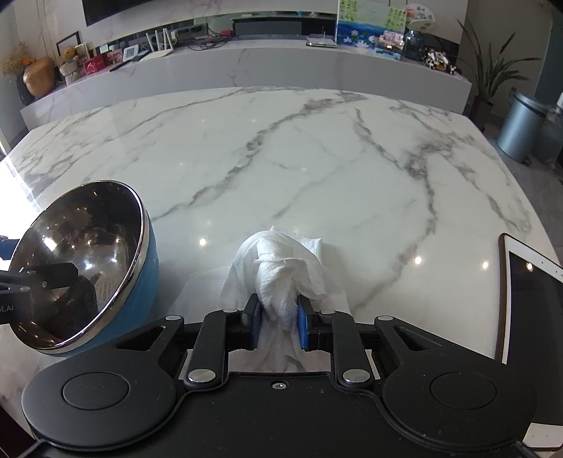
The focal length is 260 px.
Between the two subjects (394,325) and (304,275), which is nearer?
(394,325)

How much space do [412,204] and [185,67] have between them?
145.3 cm

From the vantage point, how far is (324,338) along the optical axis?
97mm

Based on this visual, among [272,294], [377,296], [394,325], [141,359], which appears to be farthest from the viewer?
[377,296]

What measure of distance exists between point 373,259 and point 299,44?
1399 mm

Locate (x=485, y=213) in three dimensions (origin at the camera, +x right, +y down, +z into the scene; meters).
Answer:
(0.242, -0.028, 0.240)

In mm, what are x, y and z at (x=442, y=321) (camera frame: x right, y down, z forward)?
(127, 65, 170)

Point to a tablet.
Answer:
(531, 302)

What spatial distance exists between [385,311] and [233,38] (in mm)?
1722

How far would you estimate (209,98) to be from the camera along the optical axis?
1.357ft

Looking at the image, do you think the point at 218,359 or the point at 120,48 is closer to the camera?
the point at 218,359

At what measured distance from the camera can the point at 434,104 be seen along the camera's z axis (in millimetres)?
1139

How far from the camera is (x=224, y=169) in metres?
0.279

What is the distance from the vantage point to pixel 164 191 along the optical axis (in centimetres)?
26.1

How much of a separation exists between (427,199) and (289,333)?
21.8 centimetres

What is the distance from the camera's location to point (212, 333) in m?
0.078

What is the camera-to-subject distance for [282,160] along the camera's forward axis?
0.288 m

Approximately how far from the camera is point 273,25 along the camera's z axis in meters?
1.172
